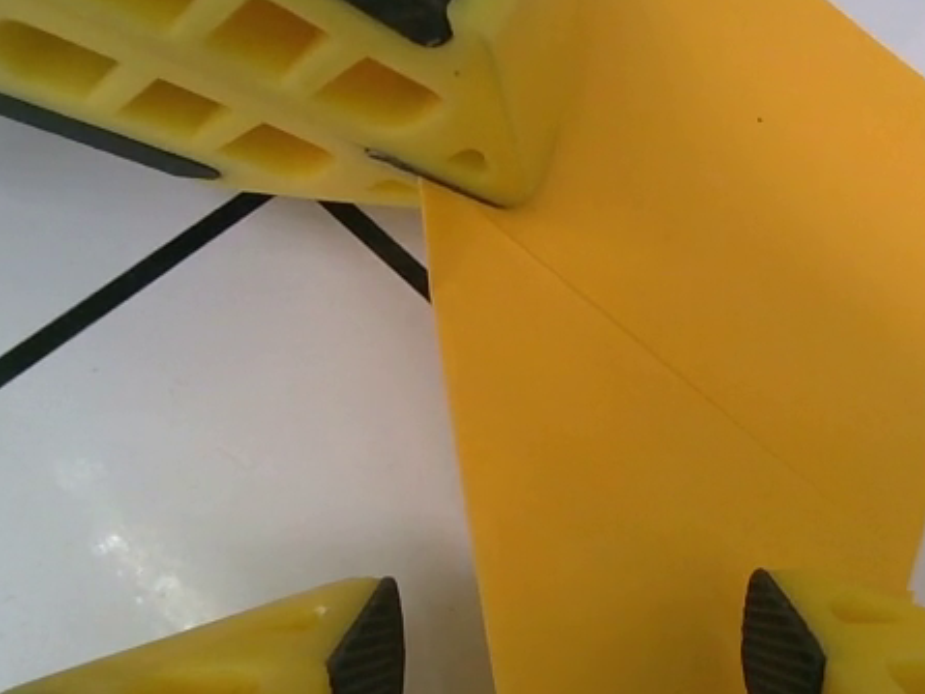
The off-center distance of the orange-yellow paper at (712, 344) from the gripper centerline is 2.3cm to the right.
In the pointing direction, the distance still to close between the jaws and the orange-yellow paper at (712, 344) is 4.8cm.
